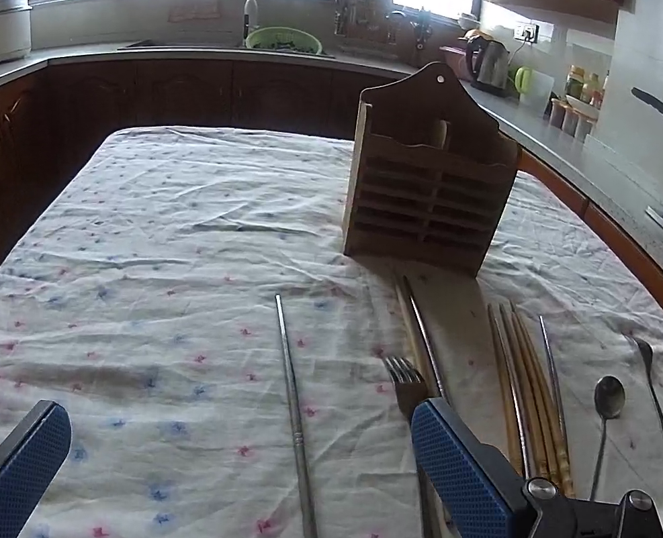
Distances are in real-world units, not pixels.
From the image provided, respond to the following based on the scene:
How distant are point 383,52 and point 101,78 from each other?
46.84 inches

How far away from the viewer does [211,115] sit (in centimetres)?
138.2

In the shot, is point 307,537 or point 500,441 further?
point 500,441

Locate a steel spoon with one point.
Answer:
[606, 411]

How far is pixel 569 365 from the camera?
31.9cm

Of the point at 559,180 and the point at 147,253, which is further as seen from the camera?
the point at 559,180

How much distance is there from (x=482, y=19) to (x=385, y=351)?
2.292 meters

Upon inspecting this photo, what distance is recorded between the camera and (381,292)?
0.349 m

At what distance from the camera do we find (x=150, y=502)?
167mm

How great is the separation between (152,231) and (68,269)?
3.58 inches

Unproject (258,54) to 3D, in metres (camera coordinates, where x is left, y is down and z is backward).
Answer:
(0.216, -0.741, -1.281)

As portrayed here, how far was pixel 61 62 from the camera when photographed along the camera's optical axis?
113.3 centimetres

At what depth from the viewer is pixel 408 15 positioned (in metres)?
1.599

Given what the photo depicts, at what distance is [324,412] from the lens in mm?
240

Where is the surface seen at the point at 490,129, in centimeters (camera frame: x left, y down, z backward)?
(-16.4, -13.7, -37.9)

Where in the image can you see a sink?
(191, 45)

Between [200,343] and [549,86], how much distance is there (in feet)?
5.016

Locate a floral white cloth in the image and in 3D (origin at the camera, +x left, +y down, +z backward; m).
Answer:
(138, 326), at (0.132, 0.040, -0.261)

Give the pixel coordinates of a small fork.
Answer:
(655,400)

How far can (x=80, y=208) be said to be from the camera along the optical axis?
37.4cm

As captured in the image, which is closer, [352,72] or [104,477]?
[104,477]

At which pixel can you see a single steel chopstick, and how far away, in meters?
(299, 440), 0.219 meters

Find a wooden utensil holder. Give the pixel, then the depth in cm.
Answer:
(430, 178), 34.9 cm
